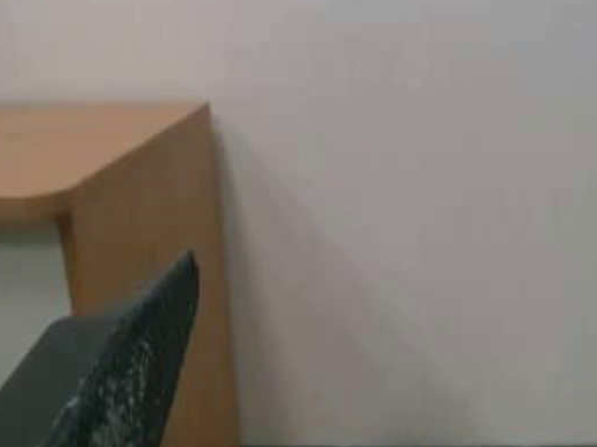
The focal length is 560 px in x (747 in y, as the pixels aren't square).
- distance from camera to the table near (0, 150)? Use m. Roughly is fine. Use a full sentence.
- The table near (0, 150) has a depth from the camera of 0.56 meters.
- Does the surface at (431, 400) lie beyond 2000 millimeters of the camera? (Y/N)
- N.
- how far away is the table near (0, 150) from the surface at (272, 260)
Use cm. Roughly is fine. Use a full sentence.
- Between the surface at (272, 260) and the table near (0, 150), the distance is 34 centimeters.
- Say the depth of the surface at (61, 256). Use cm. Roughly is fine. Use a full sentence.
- The distance from the camera to the surface at (61, 256) is 45 centimeters.
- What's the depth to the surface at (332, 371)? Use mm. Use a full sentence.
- Along the camera's viewing axis, the surface at (332, 371) is 812 millimeters out.
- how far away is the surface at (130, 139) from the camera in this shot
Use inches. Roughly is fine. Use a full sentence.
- The camera is separated from the surface at (130, 139) by 22 inches.
